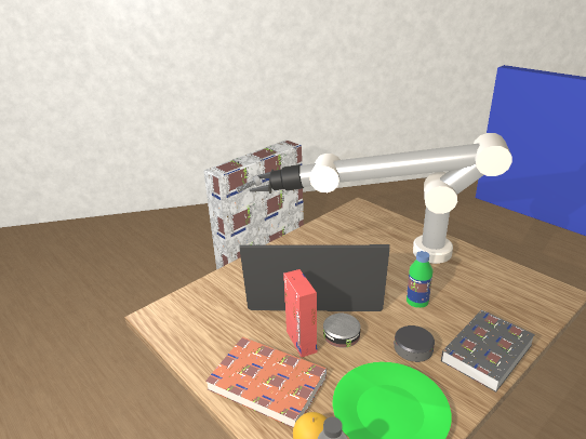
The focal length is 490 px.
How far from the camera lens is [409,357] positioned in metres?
1.076

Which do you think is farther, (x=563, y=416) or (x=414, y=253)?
(x=563, y=416)

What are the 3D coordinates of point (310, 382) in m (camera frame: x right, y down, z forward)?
(0.036, 0.332, 1.008)

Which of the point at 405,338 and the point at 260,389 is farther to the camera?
the point at 405,338

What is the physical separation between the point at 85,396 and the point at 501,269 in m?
1.819

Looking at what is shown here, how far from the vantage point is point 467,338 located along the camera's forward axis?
3.594 feet

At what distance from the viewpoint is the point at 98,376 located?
2.269 metres

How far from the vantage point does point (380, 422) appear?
37.38 inches

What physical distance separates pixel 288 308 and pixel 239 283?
0.262 m

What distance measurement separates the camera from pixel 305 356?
110.3 centimetres

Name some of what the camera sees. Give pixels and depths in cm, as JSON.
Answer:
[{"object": "laptop", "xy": [324, 268], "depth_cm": 114.1}, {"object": "can", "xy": [342, 330], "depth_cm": 112.3}, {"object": "plate", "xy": [391, 409], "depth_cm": 97.4}]

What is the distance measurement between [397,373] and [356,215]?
0.686m

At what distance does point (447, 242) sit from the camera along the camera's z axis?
1420 mm

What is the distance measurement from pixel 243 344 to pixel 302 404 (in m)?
0.209

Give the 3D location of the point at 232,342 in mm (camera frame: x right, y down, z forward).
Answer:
(-140, 287, 1148)

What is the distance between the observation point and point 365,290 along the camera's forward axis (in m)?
1.180

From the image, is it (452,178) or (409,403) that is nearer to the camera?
(409,403)

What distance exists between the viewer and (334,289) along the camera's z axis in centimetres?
118.2
